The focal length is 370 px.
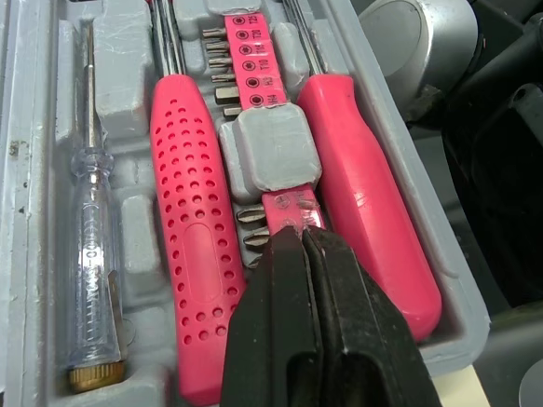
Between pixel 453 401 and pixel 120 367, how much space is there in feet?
0.301

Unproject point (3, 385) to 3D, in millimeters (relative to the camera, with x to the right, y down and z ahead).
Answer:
(-60, 40, 81)

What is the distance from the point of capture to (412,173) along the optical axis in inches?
4.59

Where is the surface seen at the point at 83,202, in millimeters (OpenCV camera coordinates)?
(-55, 0, 107)

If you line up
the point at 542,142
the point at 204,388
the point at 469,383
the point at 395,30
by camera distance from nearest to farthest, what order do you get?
the point at 204,388 → the point at 469,383 → the point at 542,142 → the point at 395,30

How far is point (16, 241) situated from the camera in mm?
94

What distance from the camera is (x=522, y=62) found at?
0.664 ft

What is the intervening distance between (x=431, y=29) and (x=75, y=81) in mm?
228

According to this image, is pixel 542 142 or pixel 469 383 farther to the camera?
pixel 542 142

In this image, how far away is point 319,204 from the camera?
0.122 meters

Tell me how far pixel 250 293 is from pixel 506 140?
210mm

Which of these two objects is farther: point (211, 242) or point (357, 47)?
point (357, 47)

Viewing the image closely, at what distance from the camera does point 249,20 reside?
14.2cm

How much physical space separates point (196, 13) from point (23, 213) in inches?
3.76

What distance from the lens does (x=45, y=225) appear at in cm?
9.9

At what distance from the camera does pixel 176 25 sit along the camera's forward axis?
141 millimetres

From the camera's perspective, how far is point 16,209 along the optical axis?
0.319ft

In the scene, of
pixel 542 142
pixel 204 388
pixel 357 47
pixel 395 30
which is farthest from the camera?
pixel 395 30

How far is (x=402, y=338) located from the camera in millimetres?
61

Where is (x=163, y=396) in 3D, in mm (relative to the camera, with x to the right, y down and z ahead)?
(-26, 46, 88)

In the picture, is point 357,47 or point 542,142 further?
point 542,142

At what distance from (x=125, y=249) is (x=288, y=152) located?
0.185 ft
